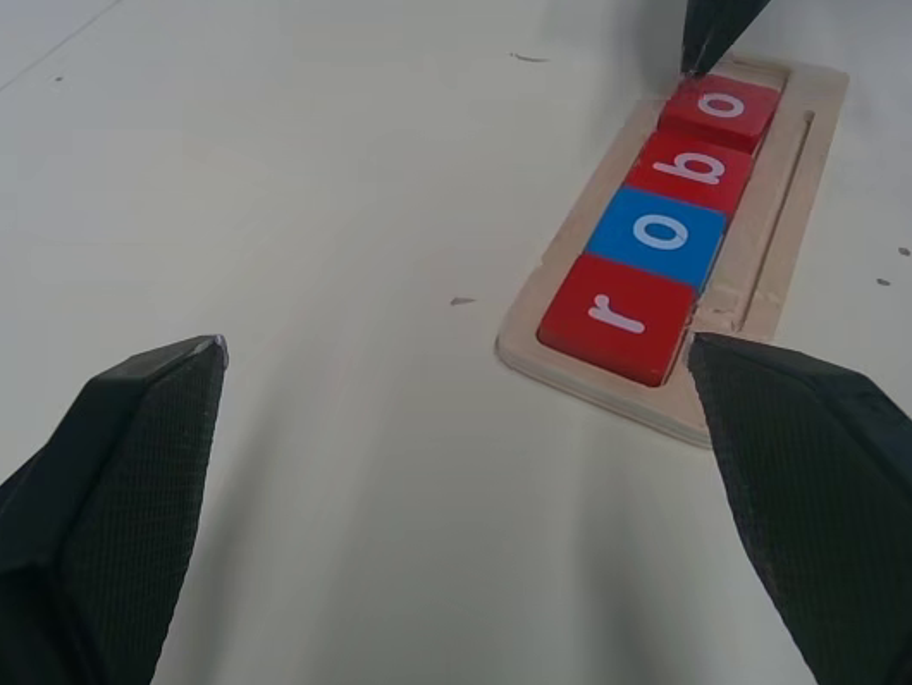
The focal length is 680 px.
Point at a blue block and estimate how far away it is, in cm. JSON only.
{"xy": [653, 233], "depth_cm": 18.6}
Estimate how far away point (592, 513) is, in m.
0.15
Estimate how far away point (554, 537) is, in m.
0.14
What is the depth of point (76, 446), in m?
0.07
